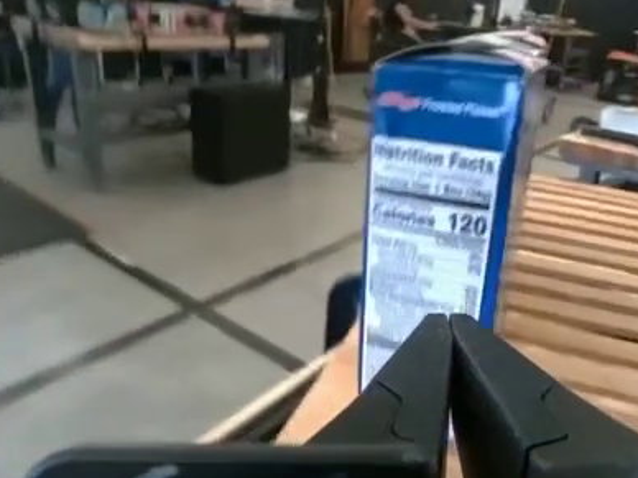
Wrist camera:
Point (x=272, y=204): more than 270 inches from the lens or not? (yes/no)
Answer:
no
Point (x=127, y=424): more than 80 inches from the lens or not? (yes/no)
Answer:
no
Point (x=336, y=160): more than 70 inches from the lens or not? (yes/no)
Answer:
yes
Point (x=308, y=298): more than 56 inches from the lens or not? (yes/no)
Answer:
yes
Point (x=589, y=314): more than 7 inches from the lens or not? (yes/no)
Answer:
yes
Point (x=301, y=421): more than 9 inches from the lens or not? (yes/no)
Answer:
no
